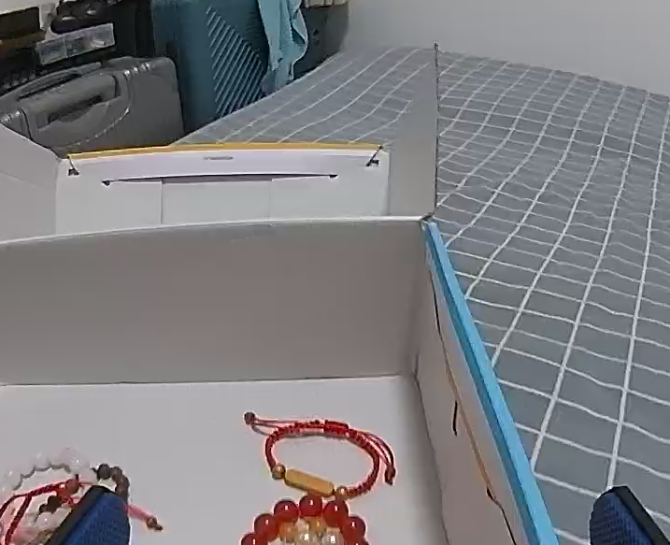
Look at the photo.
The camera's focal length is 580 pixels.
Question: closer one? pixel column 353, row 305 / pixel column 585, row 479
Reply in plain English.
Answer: It looks like pixel column 585, row 479 is nearer.

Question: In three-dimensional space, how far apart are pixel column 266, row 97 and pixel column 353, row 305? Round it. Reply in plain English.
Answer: Approximately 31 in.

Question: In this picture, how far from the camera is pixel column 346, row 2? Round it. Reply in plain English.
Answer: I'd estimate 47 in.

